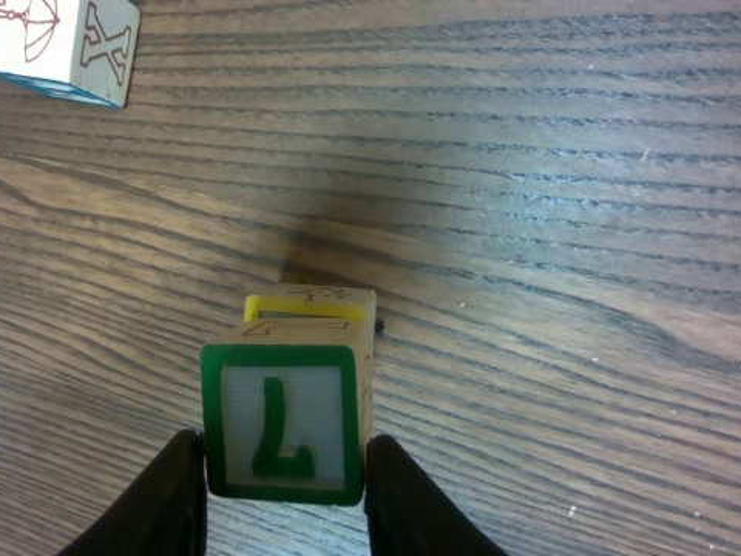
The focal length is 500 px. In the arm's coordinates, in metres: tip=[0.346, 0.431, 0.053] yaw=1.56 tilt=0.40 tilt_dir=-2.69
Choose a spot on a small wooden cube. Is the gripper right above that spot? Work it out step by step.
Small wooden cube: pixel (287, 365)
Going straight down, the gripper lands at: (297, 459)
Error right in the image: about 0.000 m
Error up in the image: about 0.020 m
Image right, in the arm's axes = (cos(yaw), sin(yaw)) = (cos(1.56), sin(1.56)) = (0.011, 1.000)
Image up, in the arm's axes = (-sin(yaw), cos(yaw)) = (-1.000, 0.011)
Move = error right * image right + error up * image up = 0.000 * (0.011, 1.000) + 0.020 * (-1.000, 0.011) = (-0.020, 0.000) m
New position = tip + move = (0.346, 0.431) + (-0.020, 0.000) = (0.326, 0.431) m
Length of the move = sqrt((-0.020)^2 + 0.000^2) = 0.02000 m
Lined up (within 0.02 m)? 0.02000 >= 0.02, so no
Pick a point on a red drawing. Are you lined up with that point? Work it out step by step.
Red drawing: pixel (102, 47)
Going straight down, the gripper lands at: (297, 459)
Error right in the image: about -0.064 m
Error up in the image: about 0.096 m
Image right, in the arm's axes = (cos(yaw), sin(yaw)) = (cos(1.56), sin(1.56)) = (0.011, 1.000)
Image up, in the arm's axes = (-sin(yaw), cos(yaw)) = (-1.000, 0.011)
Move = error right * image right + error up * image up = -0.064 * (0.011, 1.000) + 0.096 * (-1.000, 0.011) = (-0.097, -0.063) m
New position = tip + move = (0.346, 0.431) + (-0.097, -0.063) = (0.249, 0.368) m
Length of the move = sqrt((-0.097)^2 + (-0.063)^2) = 0.116 m
Lined up (within 0.02 m)? 0.116 >= 0.02, so no
